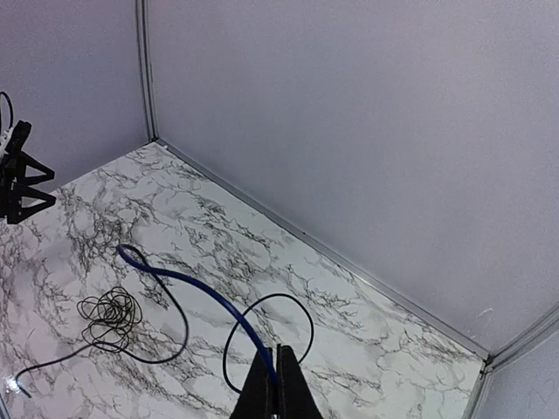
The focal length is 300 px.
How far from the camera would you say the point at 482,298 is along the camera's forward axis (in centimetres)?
45.1

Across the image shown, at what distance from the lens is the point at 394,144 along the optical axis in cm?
45.1

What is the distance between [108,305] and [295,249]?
406mm

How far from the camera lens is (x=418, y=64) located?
361mm

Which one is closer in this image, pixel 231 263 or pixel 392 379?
pixel 392 379

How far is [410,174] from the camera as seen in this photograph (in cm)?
45.7

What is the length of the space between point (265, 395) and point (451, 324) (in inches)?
24.67

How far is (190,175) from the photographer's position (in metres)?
0.818

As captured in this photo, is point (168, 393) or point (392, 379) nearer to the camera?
point (168, 393)

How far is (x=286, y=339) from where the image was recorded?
1.613ft

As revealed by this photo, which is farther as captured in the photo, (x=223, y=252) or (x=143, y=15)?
(x=143, y=15)

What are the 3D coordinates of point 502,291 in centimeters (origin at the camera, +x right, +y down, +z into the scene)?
(41.1, 15.2, 41.4)

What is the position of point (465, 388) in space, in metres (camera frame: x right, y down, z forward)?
(0.361, 0.340, 0.412)

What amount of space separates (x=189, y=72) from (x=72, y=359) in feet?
2.299

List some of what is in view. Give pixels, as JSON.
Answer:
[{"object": "loose cable", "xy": [188, 281]}]

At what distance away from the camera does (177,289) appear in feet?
1.792

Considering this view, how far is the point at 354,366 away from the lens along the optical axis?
1.504 feet

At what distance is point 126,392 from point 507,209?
66.0 centimetres
